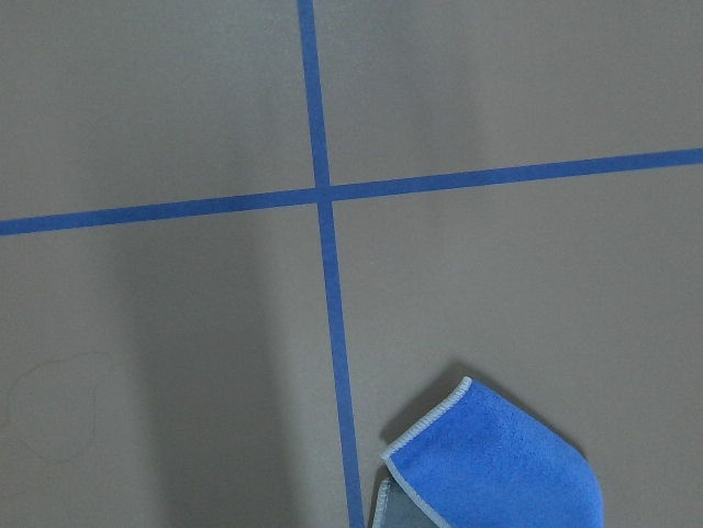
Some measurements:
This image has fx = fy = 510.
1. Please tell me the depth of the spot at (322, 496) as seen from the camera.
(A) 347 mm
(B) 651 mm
(A)
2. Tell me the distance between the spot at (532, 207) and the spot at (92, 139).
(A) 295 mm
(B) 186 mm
(A)
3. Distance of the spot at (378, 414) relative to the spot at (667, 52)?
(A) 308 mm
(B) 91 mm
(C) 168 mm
(A)
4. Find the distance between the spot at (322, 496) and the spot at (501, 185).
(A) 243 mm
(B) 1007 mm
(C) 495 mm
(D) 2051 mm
(A)
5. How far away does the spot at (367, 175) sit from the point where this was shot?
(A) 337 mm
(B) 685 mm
(A)
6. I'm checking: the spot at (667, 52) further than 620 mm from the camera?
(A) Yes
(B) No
(B)
